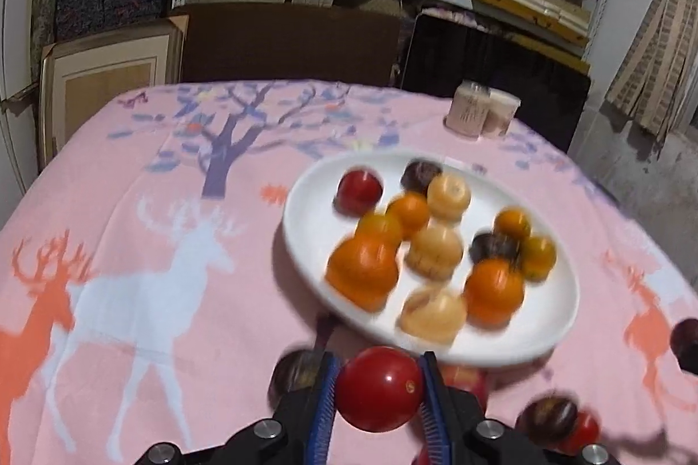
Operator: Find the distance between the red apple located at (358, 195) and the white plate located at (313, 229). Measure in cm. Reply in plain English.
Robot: The red apple located at (358, 195) and the white plate located at (313, 229) are 5 centimetres apart.
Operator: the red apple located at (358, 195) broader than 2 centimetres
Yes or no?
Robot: Yes
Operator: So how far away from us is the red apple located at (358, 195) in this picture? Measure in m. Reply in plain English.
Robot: The z-distance from the camera to the red apple located at (358, 195) is 0.29 metres.
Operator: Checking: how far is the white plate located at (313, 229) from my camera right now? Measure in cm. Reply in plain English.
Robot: The estimated depth of the white plate located at (313, 229) from the camera is 27 centimetres.
